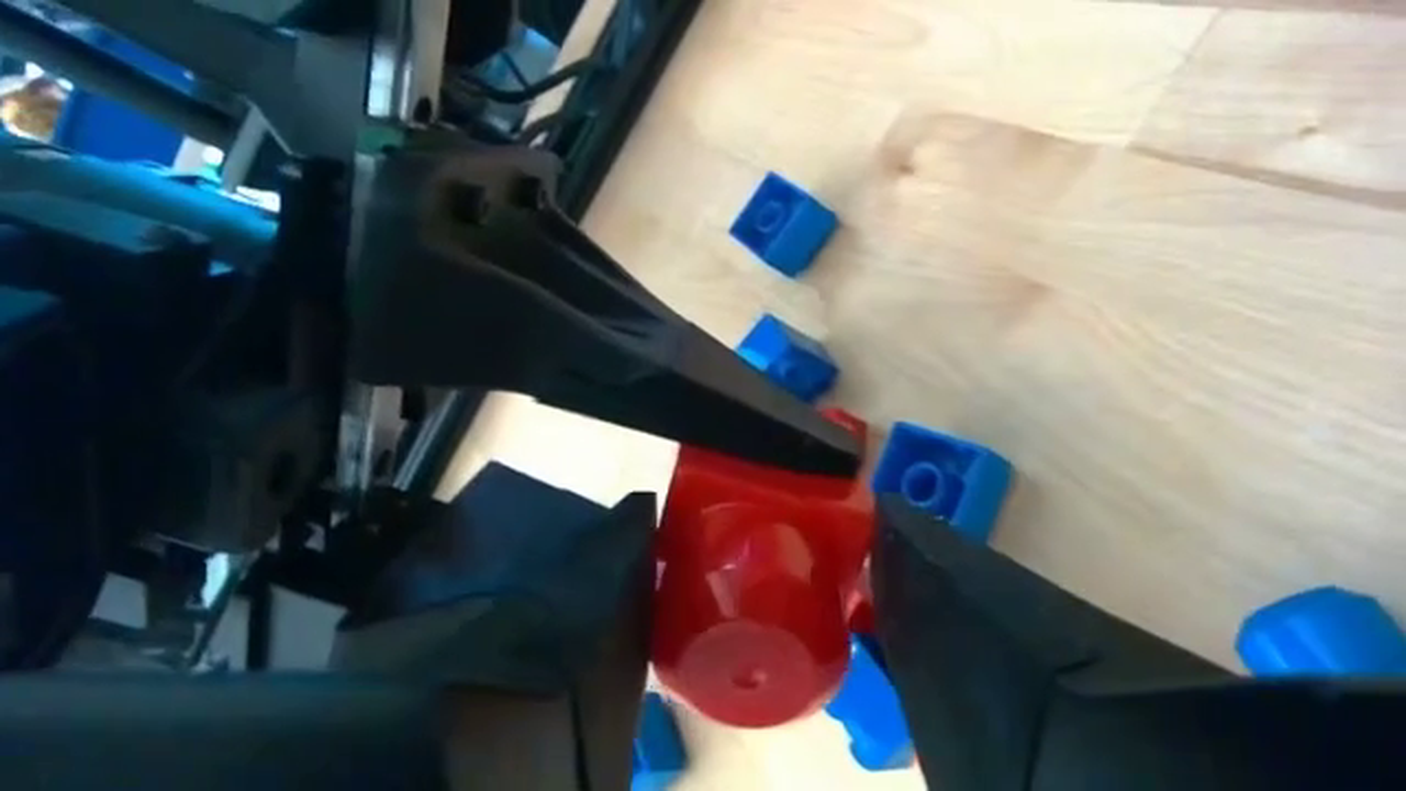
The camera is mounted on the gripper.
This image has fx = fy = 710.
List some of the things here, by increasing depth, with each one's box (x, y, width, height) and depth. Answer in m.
- blue toy brick: [1237, 587, 169, 90], 0.134 m
- blue toy brick: [826, 637, 88, 134], 0.192 m
- blue toy brick: [872, 422, 141, 121], 0.203 m
- blue toy brick: [729, 174, 108, 103], 0.288 m

